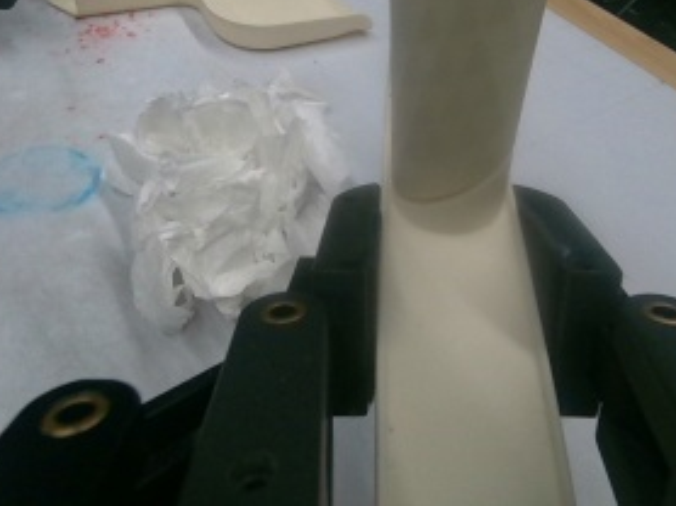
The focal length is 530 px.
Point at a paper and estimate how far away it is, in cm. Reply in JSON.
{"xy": [227, 159], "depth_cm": 20.5}
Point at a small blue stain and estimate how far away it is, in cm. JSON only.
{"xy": [44, 178], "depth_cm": 24.0}
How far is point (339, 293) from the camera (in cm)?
7.8
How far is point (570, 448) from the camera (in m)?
0.194
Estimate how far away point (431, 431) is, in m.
0.067
